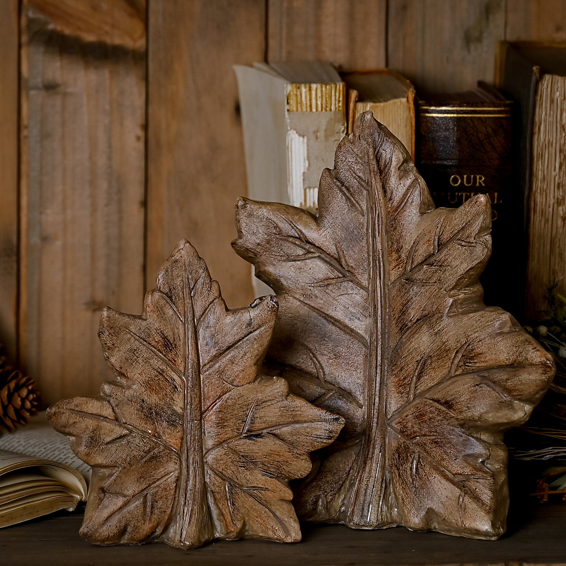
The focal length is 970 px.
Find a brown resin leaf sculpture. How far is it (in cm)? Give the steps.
Pixel: (395, 343)
Endpoints: (338, 146), (453, 533)
Size in pixels = sqrt((453 - 338)^2 + (533 - 146)^2) = 404 px
Real size: about 18.0 cm
Depth = focal length * real size / size in pixels = 970 * 18.0 / 404 = 43.2 cm
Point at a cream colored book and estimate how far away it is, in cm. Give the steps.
Pixel: (290, 130)
Endpoints: (271, 292), (296, 61)
Size in pixels = sqrt((296 - 271)^2 + (292 - 61)^2) = 232 px
Real size: about 12.2 cm
Depth = focal length * real size / size in pixels = 970 * 12.2 / 232 = 51.0 cm
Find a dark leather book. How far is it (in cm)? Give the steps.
Pixel: (475, 170)
Endpoints: (453, 94), (514, 315)
Size in pixels = sqrt((514 - 453)^2 + (315 - 94)^2) = 229 px
Real size: about 11.8 cm
Depth = focal length * real size / size in pixels = 970 * 11.8 / 229 = 50.0 cm
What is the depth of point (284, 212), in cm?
43.9
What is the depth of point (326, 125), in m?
0.498
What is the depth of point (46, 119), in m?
0.574
